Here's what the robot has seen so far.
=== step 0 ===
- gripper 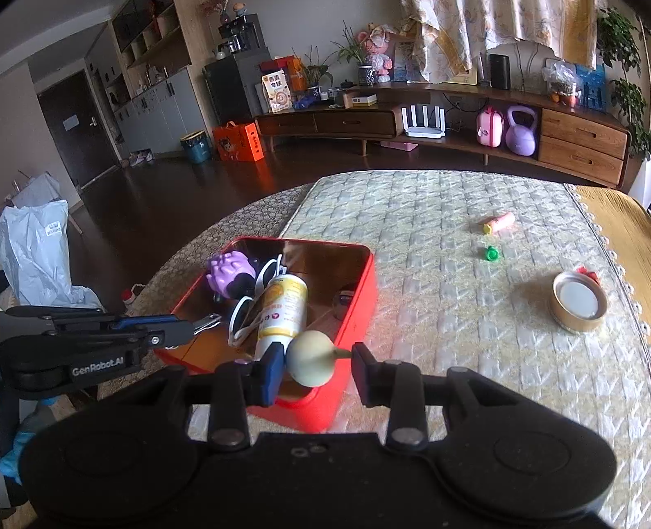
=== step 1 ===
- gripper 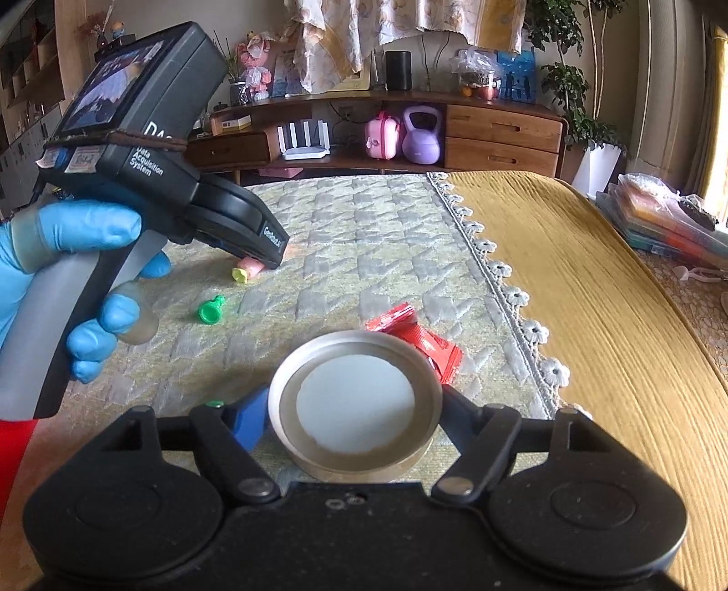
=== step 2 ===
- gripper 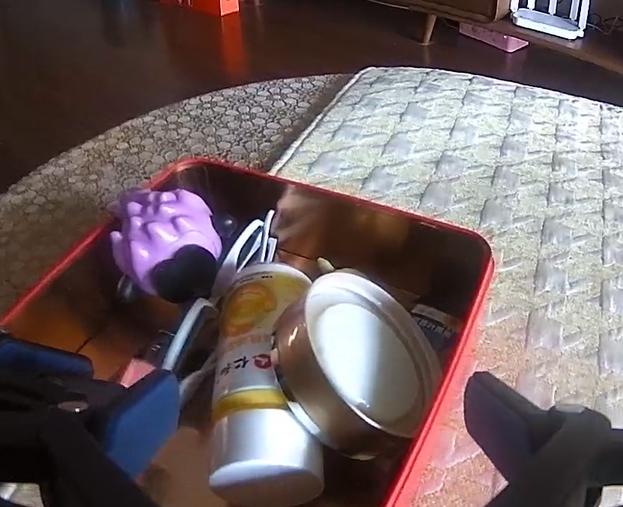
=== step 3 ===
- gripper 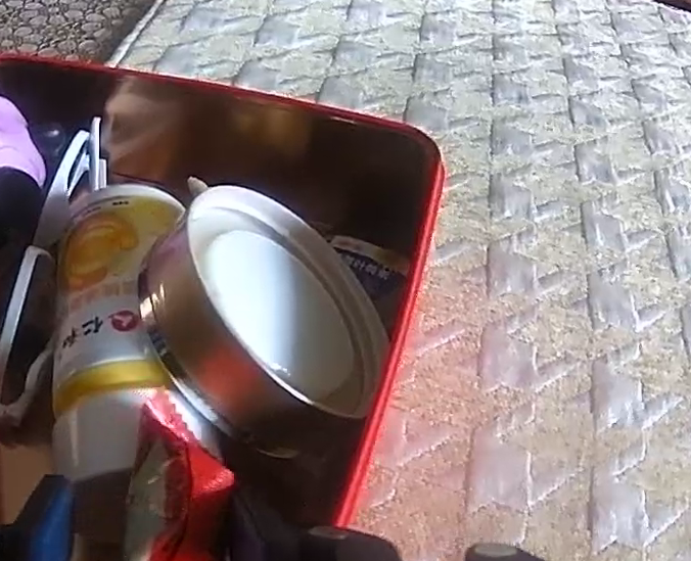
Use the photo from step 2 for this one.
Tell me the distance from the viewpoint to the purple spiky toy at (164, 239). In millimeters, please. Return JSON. {"answer_mm": 249}
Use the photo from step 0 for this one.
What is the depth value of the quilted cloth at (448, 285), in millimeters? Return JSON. {"answer_mm": 331}
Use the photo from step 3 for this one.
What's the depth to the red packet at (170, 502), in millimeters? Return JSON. {"answer_mm": 135}
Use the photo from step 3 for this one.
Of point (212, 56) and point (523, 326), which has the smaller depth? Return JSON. {"answer": "point (523, 326)"}
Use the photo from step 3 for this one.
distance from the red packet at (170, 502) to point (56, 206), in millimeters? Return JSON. {"answer_mm": 138}
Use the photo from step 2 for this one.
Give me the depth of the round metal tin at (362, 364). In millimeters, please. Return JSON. {"answer_mm": 208}
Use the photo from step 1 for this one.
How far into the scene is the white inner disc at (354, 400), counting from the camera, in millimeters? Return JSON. {"answer_mm": 131}
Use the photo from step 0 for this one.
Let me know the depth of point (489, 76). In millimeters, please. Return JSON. {"answer_mm": 1317}
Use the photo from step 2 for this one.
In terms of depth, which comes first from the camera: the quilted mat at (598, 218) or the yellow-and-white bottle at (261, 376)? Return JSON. {"answer": "yellow-and-white bottle"}
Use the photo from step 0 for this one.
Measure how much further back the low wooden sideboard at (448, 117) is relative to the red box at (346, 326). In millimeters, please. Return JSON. {"answer_mm": 1413}
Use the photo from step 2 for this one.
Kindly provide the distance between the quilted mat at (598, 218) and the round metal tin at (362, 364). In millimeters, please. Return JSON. {"answer_mm": 245}
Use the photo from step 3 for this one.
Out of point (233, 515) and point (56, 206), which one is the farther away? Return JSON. {"answer": "point (56, 206)"}
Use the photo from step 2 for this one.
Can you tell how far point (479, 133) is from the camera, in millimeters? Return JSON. {"answer_mm": 436}
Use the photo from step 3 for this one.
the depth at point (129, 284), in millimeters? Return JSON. {"answer_mm": 201}
